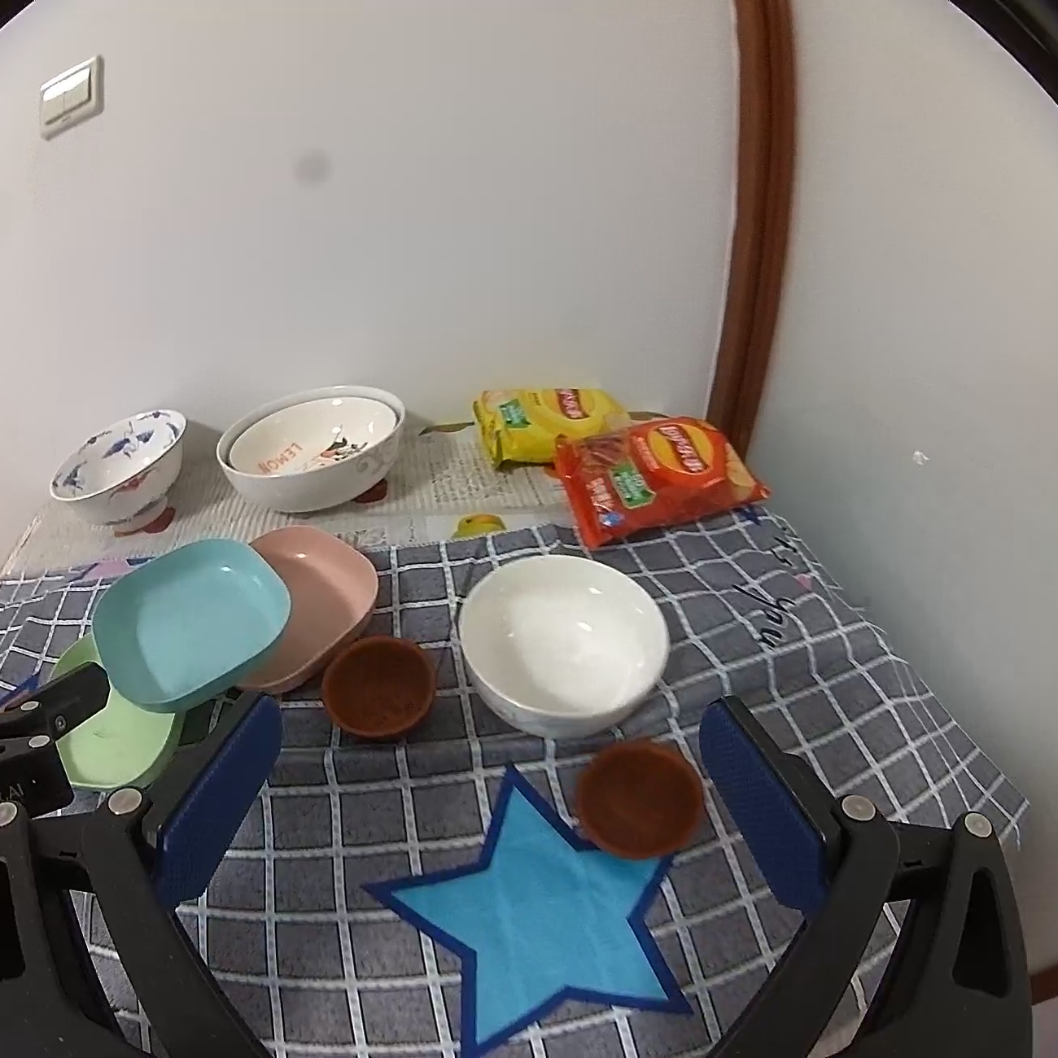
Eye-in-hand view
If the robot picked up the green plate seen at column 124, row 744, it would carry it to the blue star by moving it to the right in the frame.
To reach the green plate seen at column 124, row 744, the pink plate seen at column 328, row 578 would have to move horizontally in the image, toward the left.
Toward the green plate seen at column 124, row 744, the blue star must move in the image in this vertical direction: up.
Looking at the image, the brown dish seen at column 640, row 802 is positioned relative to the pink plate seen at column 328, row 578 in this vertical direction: down.
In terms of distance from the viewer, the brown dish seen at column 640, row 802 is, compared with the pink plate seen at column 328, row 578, closer.
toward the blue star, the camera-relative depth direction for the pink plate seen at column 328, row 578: closer
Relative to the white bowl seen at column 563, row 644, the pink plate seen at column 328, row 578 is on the left in the image.
